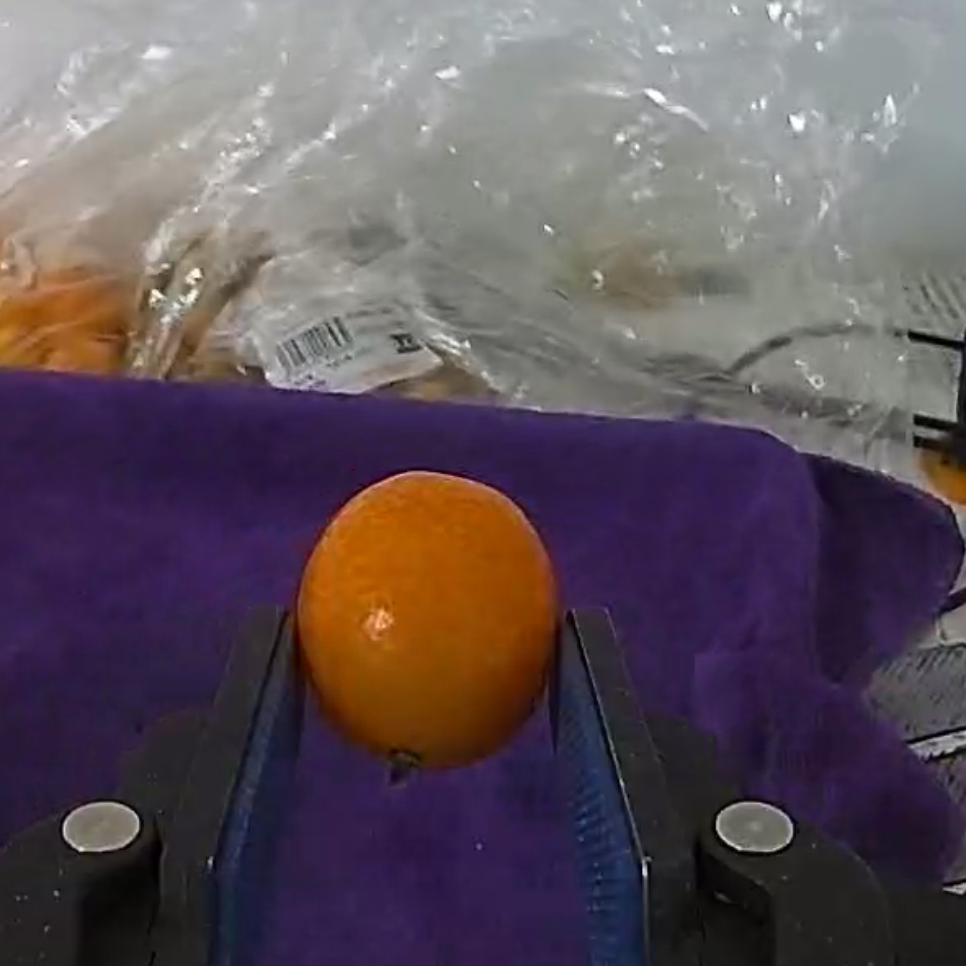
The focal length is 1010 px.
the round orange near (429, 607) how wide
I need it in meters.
0.029
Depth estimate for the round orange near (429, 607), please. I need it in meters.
0.108
